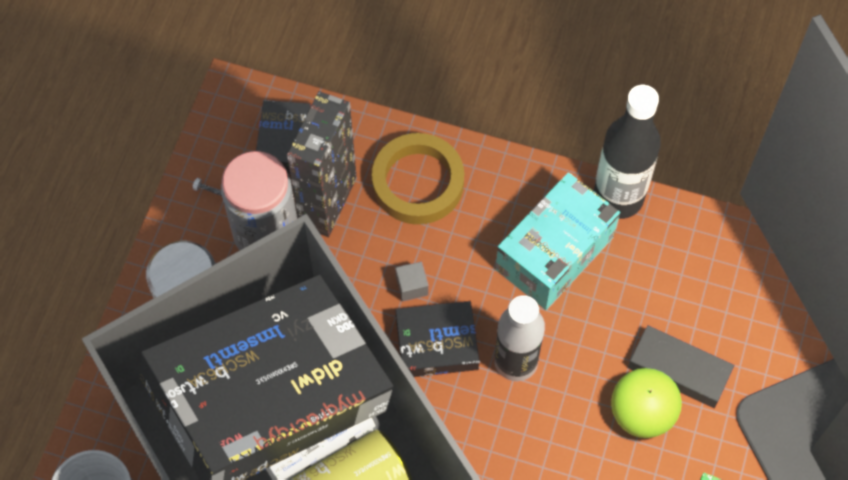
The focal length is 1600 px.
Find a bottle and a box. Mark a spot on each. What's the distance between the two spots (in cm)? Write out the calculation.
Bottle: at (519, 339), depth ≈ 165.3 cm
Box: at (437, 338), depth ≈ 175.1 cm
Offset across the image ≈ 8.4 cm
Depth offset = 175.1 − 165.3 = 9.8 cm
Distance = √(offset across the image² + depth offset²) = √(8.4² + 9.8²) = 12.9 cm
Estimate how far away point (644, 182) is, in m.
1.765
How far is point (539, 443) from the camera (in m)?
1.731
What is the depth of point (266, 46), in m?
2.908
